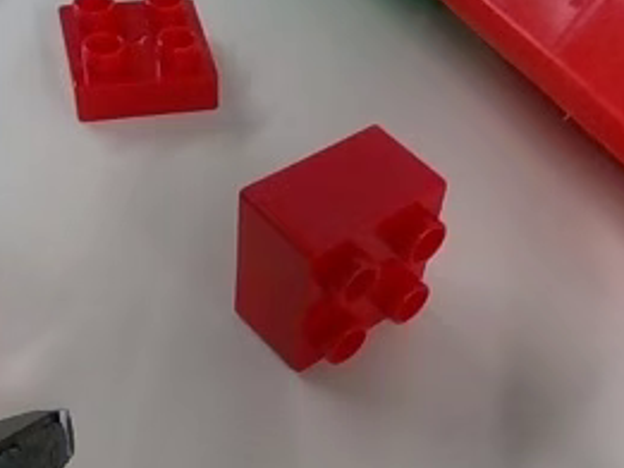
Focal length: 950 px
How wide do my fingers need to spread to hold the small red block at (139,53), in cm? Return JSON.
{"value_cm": 3.2}

